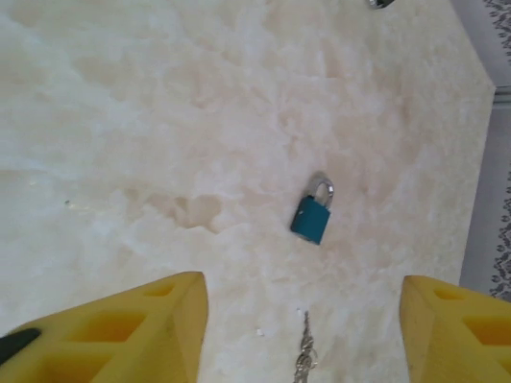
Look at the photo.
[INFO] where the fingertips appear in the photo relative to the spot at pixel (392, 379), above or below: above
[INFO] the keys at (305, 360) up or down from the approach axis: down
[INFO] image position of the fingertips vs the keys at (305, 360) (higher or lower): higher
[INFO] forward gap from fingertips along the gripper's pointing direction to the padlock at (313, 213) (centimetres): 22
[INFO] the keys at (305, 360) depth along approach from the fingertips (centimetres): 18
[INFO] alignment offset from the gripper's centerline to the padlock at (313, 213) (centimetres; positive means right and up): (1, -13)
